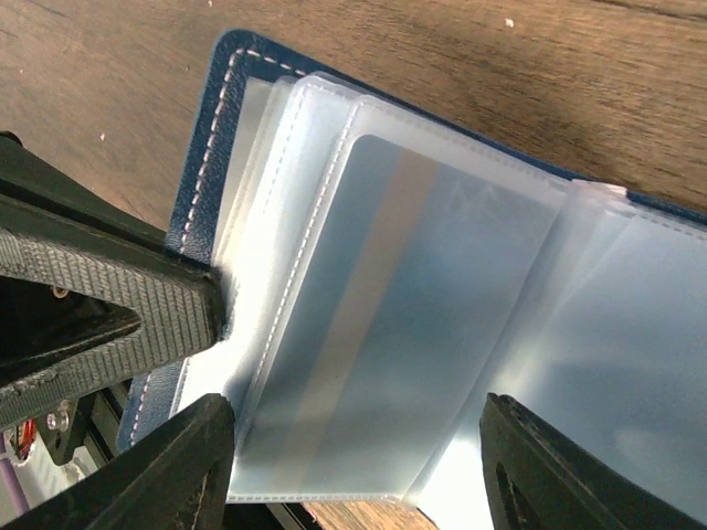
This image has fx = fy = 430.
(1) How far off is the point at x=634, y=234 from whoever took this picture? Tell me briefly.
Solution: Estimated at 9.2 cm.
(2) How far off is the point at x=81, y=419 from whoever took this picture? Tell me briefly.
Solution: Estimated at 25.2 cm.
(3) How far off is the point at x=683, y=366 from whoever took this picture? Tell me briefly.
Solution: Estimated at 8.6 cm.
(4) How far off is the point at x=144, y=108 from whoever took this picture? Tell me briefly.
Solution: Estimated at 21.9 cm.
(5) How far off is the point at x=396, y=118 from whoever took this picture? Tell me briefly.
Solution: Estimated at 7.5 cm.
